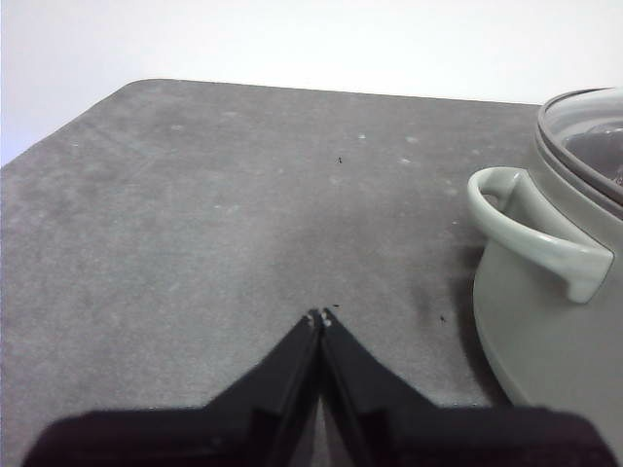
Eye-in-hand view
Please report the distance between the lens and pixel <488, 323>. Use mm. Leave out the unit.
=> 247
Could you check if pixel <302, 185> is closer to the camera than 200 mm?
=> no
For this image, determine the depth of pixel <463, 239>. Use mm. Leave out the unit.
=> 384
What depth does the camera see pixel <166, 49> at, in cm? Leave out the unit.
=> 70.9
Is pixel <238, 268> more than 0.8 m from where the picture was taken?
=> no
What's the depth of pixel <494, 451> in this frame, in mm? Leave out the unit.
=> 52
